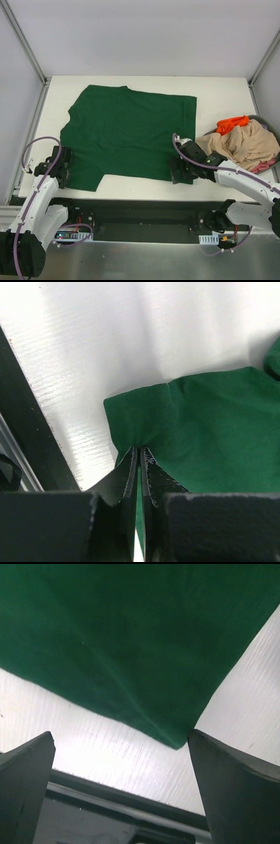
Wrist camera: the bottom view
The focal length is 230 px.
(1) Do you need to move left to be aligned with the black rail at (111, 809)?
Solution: Yes
